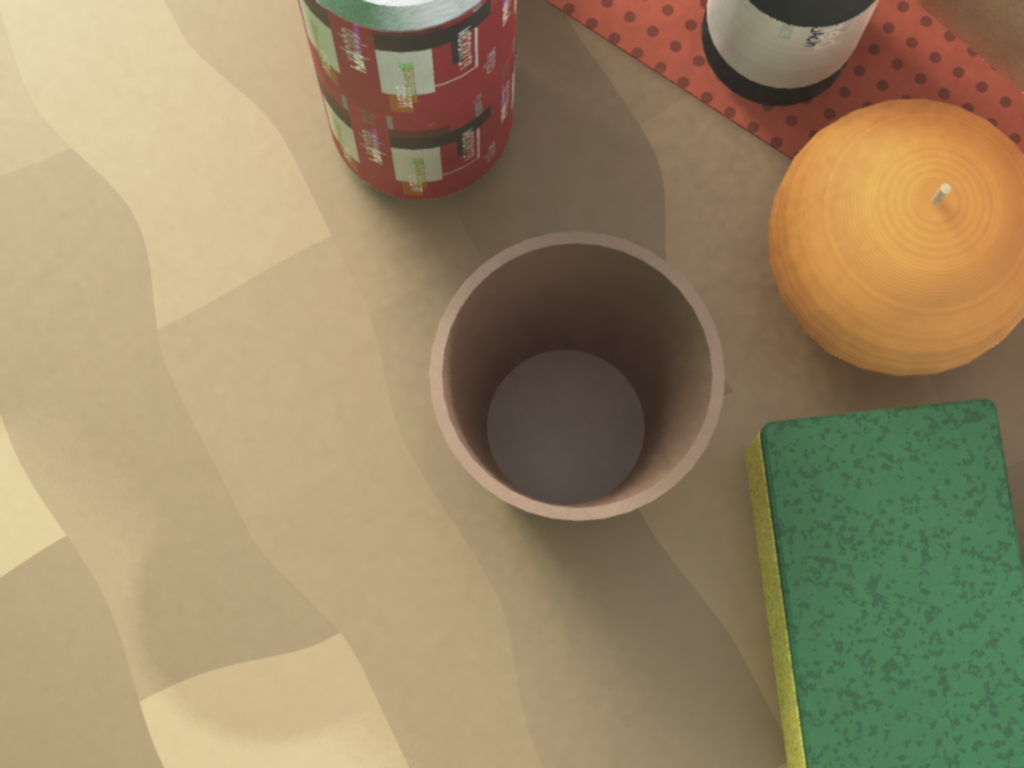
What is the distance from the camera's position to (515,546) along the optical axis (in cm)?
52.3

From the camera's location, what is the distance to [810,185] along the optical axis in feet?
1.596

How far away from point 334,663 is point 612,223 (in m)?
0.147

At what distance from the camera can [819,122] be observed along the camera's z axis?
1.796 ft

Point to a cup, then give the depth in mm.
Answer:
[577, 376], 529 mm

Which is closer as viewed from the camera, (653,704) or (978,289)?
(978,289)

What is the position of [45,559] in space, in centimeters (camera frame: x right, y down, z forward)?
(-12.8, 4.8, 52.1)

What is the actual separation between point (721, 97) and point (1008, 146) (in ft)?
0.307

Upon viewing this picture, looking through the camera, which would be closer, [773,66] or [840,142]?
[840,142]

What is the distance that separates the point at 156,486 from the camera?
1.724ft

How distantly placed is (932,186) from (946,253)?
0.057ft

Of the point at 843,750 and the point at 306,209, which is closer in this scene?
the point at 843,750

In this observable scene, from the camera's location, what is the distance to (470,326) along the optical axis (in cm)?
47.4

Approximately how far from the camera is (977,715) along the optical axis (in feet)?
1.571

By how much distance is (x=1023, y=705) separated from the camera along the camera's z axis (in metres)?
0.479

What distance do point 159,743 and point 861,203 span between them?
23.5cm

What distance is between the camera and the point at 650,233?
542mm

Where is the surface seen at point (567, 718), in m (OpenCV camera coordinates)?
(0.015, 0.091, 0.514)
